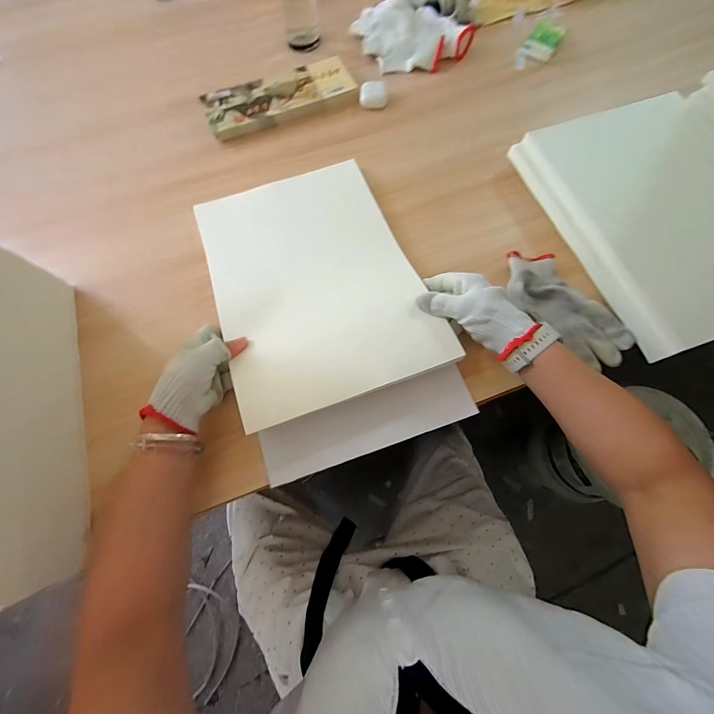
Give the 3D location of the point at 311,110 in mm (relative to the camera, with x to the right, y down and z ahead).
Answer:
(-78, -426, 574)

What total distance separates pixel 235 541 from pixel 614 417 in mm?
630

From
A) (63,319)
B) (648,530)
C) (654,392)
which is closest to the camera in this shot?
(648,530)

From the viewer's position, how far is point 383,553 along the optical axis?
21.21 inches

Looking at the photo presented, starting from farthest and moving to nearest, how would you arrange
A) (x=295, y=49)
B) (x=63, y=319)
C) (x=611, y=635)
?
(x=295, y=49)
(x=63, y=319)
(x=611, y=635)

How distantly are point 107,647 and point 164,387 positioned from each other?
21.4 centimetres

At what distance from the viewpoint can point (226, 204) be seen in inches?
19.98

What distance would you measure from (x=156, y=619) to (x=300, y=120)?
2.300ft

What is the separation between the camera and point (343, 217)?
50.7cm

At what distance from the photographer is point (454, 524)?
0.57 metres

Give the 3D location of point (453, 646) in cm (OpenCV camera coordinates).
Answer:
(7.6, 22.6, 26.0)

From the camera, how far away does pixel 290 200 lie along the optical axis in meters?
0.52

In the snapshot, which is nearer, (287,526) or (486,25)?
(287,526)

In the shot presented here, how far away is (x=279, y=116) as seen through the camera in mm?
564

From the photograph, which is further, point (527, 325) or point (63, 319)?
point (63, 319)

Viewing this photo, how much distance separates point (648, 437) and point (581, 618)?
167mm

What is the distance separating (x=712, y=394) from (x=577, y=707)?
149.8 cm

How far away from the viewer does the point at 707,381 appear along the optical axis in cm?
117.3

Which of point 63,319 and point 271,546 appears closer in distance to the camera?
point 63,319

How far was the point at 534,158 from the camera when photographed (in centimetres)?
49.8

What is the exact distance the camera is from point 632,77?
605mm

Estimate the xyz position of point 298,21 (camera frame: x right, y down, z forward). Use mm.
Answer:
(-104, -598, 592)

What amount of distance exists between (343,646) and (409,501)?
403mm
